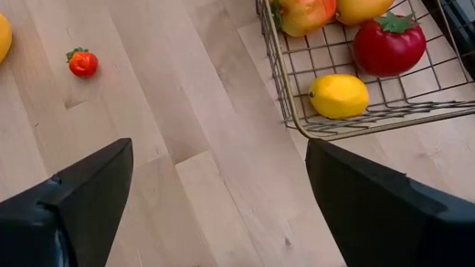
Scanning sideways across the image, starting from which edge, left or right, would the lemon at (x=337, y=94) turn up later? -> left
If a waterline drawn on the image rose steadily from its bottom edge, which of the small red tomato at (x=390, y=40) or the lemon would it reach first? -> the lemon
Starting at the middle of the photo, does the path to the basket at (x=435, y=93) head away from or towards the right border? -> towards
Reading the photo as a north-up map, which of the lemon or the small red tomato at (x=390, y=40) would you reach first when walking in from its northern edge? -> the small red tomato
